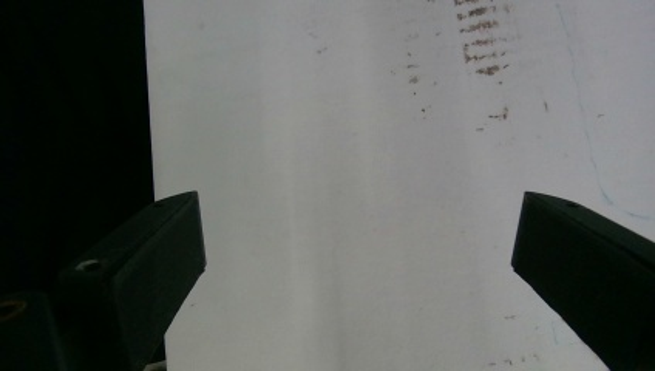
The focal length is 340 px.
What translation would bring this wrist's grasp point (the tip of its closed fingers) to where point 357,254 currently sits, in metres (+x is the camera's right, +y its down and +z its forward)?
(0.011, 0.039, 0.110)

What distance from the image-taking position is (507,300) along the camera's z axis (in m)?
0.22

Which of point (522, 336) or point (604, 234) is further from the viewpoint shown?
point (522, 336)

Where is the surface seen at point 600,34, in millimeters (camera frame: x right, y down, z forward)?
(199, -109, 243)

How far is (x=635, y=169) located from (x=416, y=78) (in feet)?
0.54

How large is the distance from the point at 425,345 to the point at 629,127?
0.685 feet

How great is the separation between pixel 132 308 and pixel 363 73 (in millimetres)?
210

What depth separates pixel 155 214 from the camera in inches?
3.24

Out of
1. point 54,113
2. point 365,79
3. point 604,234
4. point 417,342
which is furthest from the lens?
point 54,113

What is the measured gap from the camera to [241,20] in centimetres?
23.9

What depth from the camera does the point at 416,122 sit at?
23.3 centimetres

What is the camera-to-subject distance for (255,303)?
218 millimetres

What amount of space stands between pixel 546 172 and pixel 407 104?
10.7 cm

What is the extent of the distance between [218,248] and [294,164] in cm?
7.5

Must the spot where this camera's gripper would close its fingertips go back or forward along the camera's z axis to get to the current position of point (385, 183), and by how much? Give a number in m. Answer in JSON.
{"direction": "forward", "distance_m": 0.115}

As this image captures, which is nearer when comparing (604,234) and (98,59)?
(604,234)

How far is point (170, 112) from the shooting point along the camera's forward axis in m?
0.23

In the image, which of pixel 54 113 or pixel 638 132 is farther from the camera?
pixel 54 113

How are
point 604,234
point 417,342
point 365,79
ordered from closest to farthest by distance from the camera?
point 604,234 → point 417,342 → point 365,79

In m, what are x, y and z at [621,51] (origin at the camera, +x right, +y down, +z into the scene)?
(0.213, -0.096, 0.241)

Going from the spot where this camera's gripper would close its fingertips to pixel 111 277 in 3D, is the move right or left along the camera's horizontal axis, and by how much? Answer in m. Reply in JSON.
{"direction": "left", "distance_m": 0.046}

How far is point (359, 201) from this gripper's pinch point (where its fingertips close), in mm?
114

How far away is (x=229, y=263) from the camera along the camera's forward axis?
0.22 m

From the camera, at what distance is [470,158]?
23.1cm

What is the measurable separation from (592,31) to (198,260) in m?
0.30

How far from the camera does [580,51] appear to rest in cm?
24.1

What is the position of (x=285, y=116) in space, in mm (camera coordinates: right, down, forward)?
(-29, -47, 232)
